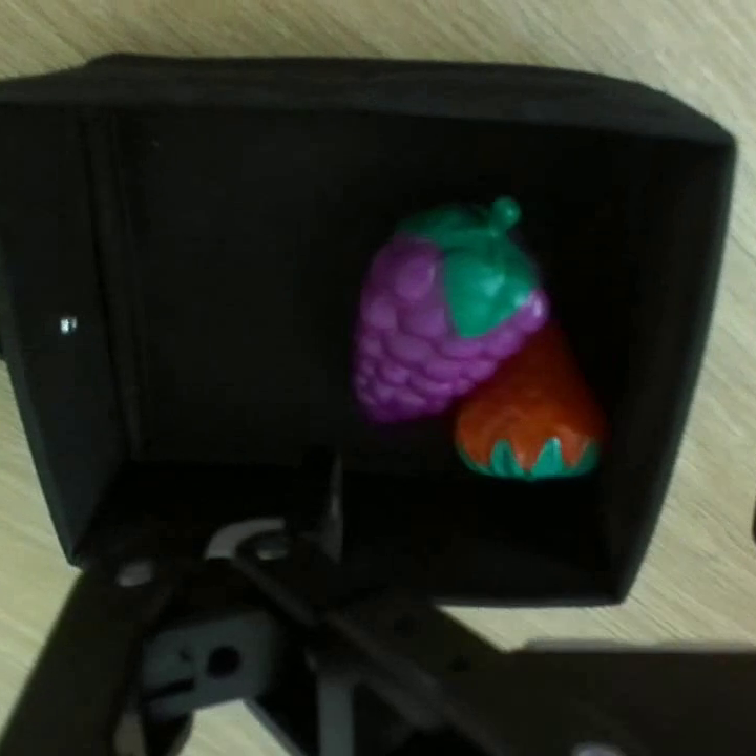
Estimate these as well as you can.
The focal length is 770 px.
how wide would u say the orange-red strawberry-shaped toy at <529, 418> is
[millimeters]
44 millimeters

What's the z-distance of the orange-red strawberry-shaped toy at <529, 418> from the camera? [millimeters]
225 millimeters

